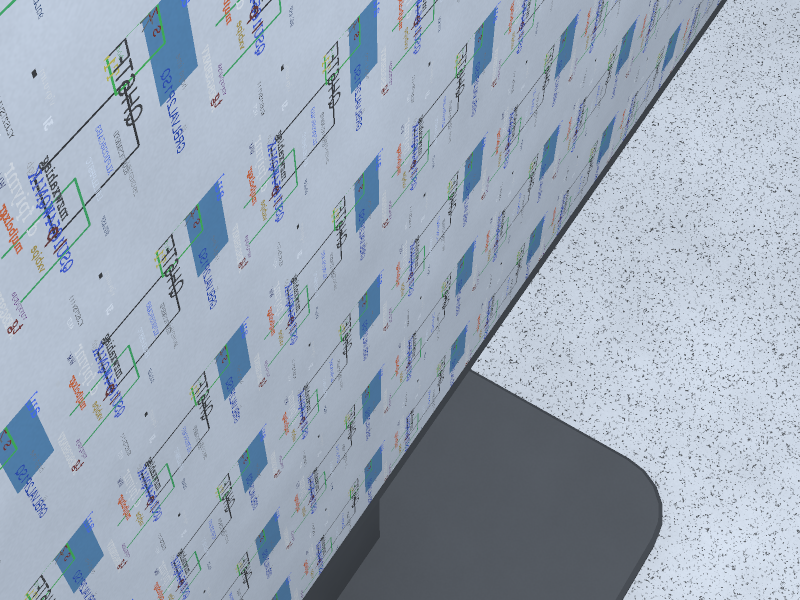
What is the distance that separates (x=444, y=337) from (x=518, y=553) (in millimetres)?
140

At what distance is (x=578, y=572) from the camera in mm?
558

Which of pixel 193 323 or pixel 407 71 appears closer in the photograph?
pixel 193 323

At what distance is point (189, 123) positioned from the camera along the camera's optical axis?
23.5 cm

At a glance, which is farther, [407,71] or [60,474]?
[407,71]

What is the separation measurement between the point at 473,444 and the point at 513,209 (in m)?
0.157

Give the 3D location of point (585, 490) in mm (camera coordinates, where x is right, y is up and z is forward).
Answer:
(73, -75, 575)

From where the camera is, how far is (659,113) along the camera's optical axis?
0.681 metres

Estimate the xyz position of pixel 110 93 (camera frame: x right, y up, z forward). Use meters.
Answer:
(-0.041, 0.030, 0.209)

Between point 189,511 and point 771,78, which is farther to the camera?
point 771,78

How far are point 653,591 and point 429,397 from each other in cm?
14.8

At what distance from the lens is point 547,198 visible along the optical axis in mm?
487

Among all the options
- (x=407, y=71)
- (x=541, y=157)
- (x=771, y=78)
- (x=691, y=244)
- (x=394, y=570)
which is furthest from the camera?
(x=771, y=78)

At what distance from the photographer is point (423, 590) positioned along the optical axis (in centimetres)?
55.4

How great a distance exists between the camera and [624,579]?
1.826 ft

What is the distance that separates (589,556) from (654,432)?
2.60 inches

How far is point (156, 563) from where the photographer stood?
32.4 cm

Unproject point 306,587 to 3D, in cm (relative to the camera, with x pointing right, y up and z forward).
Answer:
(-2.9, -9.0, 45.7)

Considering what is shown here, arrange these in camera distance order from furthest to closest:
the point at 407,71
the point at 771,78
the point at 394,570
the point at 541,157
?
the point at 771,78 → the point at 394,570 → the point at 541,157 → the point at 407,71

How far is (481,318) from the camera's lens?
48.8 cm

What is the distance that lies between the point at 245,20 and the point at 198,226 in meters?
0.040

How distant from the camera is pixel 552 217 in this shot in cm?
50.8

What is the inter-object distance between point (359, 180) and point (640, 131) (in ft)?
1.250
